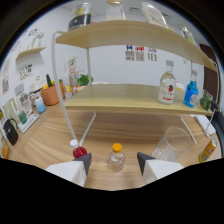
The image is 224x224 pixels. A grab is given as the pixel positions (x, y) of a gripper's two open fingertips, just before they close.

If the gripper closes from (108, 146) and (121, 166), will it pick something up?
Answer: Yes

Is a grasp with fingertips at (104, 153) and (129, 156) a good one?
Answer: Yes

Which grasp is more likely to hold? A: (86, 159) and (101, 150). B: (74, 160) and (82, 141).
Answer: B

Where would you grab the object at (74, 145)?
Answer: [[70, 153], [84, 146]]

